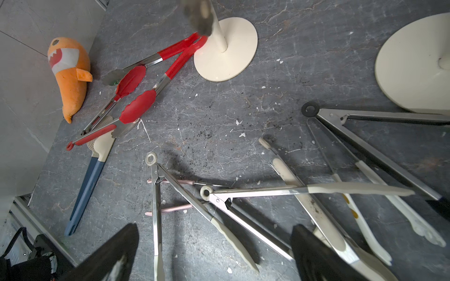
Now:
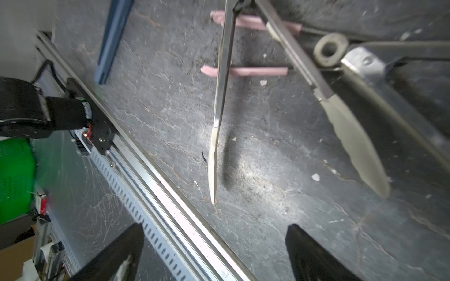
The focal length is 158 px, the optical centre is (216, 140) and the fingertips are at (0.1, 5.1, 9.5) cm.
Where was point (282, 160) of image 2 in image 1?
[208, 264]
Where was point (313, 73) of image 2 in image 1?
[198, 209]
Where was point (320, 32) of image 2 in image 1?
[201, 184]
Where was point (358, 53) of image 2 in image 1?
[213, 197]
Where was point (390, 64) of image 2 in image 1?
[225, 201]
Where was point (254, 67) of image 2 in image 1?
[174, 206]
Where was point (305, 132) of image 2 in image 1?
[214, 239]
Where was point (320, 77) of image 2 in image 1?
[202, 210]
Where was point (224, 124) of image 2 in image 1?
[168, 246]
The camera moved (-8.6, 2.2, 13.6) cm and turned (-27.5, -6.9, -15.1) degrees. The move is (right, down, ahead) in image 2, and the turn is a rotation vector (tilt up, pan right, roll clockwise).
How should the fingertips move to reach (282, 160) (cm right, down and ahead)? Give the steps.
In image 1: (208, 264)
Lens distortion: small
Corrected for the turn = (208, 264) rotated by (27.5, 6.9, 15.1) degrees = (210, 167)
Parallax in x = 210 - 282 = -72 px
Pixels from centre = 210 - 216 = -6 px
Depth = (focal length × move right - pixels from centre × move ahead) / parallax = (158 × (-8.6) - (-6) × 13.6) / (-72) = (-1358.8 - (-81.6)) / (-72) = -1277.2 / (-72) = 17.7 cm
Right of the camera ≈ 7.4 cm
Down from the camera ≈ 2.1 cm
Offset = (right, down, depth) - fingertips = (7.4, 2.1, 17.7) - (0.1, 5.1, 9.5) = (7.3, -3.0, 8.2) cm
Between the fingers? no
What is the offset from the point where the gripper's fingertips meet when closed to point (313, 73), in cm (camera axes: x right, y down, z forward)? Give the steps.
In image 1: (198, 209)
Lens distortion: small
Corrected for the turn = (198, 209) rotated by (27.5, 6.9, 15.1) degrees = (212, 126)
Parallax in x = 212 - 313 = -101 px
Pixels from centre = 212 - 216 = -4 px
Depth = (focal length × move right - pixels from centre × move ahead) / parallax = (158 × (-8.6) - (-4) × 13.6) / (-101) = (-1358.8 - (-54.4)) / (-101) = -1304.4 / (-101) = 12.9 cm
Right of the camera ≈ 7.9 cm
Down from the camera ≈ -5.2 cm
Offset = (right, down, depth) - fingertips = (7.9, -5.2, 12.9) - (0.1, 5.1, 9.5) = (7.8, -10.3, 3.4) cm
Between the fingers? no
